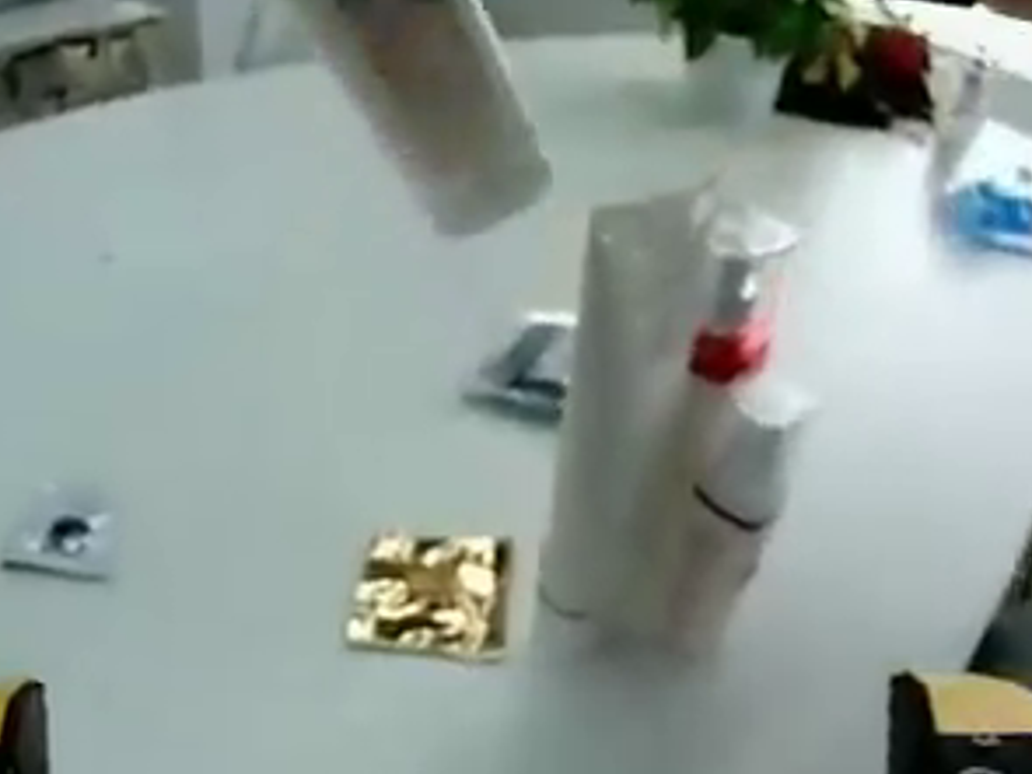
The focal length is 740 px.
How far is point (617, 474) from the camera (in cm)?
21.7
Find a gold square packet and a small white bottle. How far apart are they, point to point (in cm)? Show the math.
Gold square packet: pixel (432, 593), depth ≈ 30.1 cm
Small white bottle: pixel (750, 471), depth ≈ 22.0 cm
Offset in the image plane ≈ 11.9 cm
Depth offset = 30.1 − 22.0 = 8.1 cm
Distance = √(offset in the image plane² + depth offset²) = √(11.9² + 8.1²) = 14.4 cm
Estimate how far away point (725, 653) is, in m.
0.275
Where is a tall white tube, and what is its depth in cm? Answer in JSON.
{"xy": [624, 401], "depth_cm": 20.0}
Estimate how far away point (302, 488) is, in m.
0.349
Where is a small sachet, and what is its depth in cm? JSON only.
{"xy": [61, 537], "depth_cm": 31.2}
